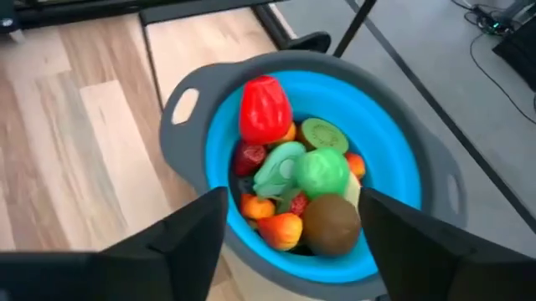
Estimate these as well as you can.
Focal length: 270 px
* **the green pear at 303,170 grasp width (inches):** 2
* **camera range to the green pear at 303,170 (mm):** 234
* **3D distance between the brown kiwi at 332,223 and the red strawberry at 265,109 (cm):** 10
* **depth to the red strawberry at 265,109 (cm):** 23
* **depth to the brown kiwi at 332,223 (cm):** 21
